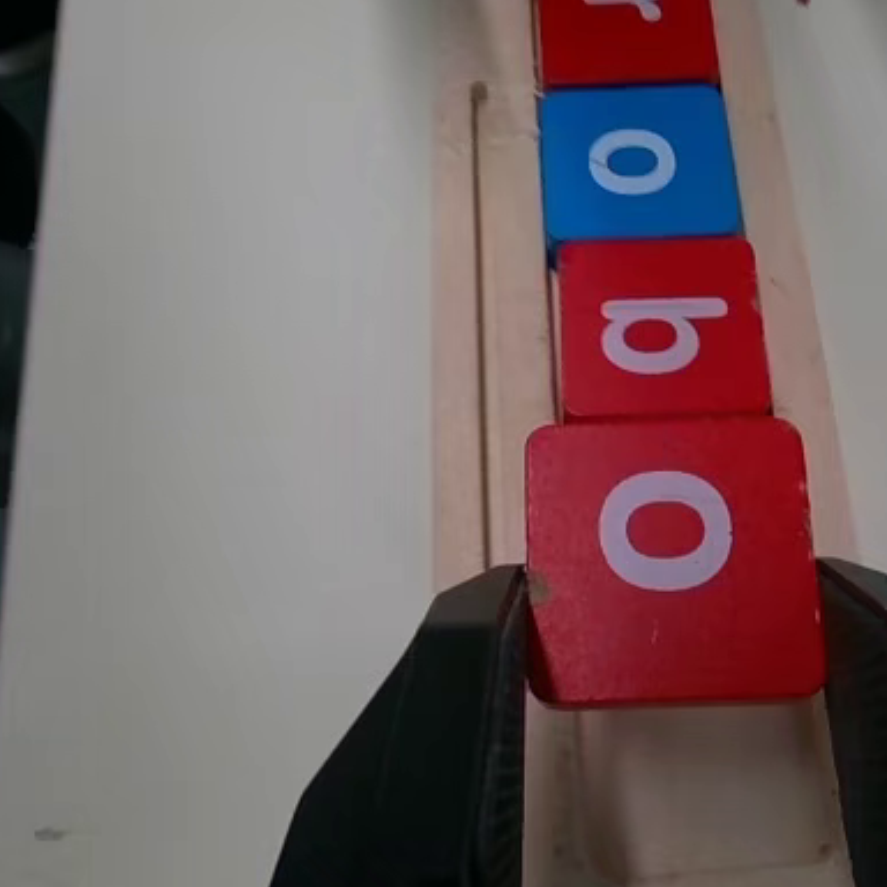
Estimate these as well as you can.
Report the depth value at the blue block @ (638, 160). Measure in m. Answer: approximately 0.14 m
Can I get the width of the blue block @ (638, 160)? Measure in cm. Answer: approximately 3 cm
